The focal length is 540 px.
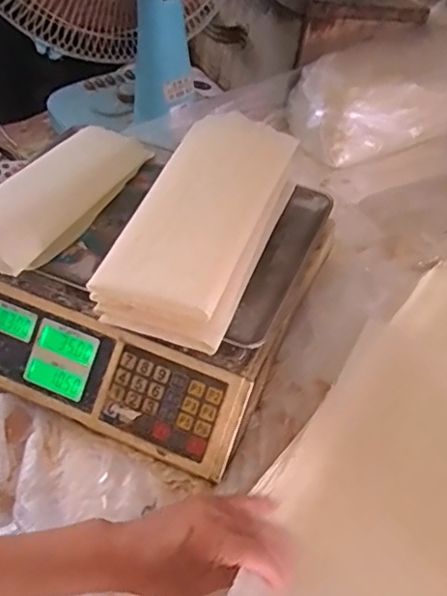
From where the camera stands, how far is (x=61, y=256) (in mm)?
539

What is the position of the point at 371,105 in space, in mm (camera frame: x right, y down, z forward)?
(205, -265, 744)

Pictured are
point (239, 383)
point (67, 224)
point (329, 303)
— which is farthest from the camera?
point (329, 303)

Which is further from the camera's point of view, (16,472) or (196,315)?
(16,472)

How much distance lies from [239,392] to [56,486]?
18.6 centimetres

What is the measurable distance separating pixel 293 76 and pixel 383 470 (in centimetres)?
59.4

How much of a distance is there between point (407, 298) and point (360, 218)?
0.160 metres

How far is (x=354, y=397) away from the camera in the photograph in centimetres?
52.2

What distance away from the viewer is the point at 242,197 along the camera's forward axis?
19.28 inches

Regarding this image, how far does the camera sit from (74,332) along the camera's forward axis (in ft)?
1.709

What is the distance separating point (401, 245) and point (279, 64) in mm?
352

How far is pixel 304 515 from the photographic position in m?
0.455

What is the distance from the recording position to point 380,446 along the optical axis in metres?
0.499

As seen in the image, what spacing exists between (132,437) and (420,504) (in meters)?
0.268

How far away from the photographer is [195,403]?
1.580 feet

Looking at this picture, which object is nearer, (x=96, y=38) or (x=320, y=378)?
(x=320, y=378)

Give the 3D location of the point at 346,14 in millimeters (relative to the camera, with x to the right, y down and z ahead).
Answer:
(182, -417, 802)

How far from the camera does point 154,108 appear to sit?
2.474 ft

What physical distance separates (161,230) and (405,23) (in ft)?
2.130

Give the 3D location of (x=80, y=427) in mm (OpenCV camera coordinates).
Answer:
(-137, 125, 521)

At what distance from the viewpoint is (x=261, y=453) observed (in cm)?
50.4

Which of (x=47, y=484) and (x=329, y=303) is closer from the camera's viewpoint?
(x=47, y=484)

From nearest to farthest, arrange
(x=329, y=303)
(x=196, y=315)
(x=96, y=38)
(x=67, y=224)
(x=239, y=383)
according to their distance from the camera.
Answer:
(x=196, y=315) → (x=239, y=383) → (x=67, y=224) → (x=329, y=303) → (x=96, y=38)
